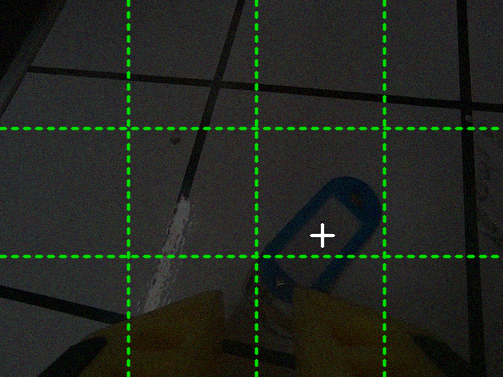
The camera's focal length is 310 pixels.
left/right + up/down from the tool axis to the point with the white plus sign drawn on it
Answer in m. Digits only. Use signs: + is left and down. -0.022, -0.012
